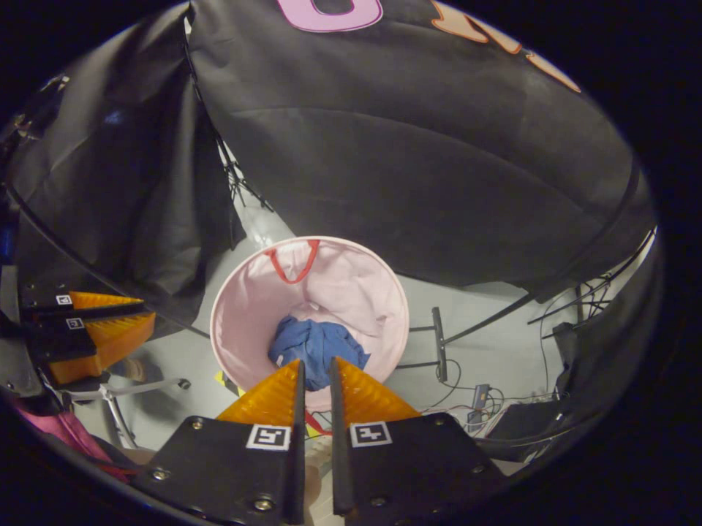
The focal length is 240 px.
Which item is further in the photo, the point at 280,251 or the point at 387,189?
the point at 387,189

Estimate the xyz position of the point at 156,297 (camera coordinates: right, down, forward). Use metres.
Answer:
(-0.596, 0.122, 0.530)

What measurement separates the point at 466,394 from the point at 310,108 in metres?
1.131

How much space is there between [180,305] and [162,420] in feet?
1.765

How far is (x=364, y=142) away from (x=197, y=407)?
102.2cm

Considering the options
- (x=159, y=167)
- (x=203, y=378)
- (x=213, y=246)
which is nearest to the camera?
(x=159, y=167)

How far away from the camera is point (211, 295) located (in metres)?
0.664

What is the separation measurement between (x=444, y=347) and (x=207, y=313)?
820 mm

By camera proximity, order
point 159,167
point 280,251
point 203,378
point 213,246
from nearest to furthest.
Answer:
1. point 280,251
2. point 159,167
3. point 203,378
4. point 213,246

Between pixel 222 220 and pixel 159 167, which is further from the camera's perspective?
pixel 222 220

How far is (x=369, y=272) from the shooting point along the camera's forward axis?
1.424 ft

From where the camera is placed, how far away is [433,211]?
59.5cm

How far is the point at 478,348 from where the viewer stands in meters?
0.737

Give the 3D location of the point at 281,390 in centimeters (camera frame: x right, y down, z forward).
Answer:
(-3.2, 7.2, 9.6)

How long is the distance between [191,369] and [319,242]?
0.648 metres

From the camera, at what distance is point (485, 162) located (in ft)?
1.396

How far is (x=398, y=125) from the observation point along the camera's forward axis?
442mm

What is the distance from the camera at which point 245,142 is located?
0.583m

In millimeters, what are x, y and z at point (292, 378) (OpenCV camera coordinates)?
(-30, 71, 109)

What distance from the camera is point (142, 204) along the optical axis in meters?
0.447

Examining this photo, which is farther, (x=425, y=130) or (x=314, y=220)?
(x=314, y=220)

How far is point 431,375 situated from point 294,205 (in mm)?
803

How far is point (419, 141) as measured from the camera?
1.498ft
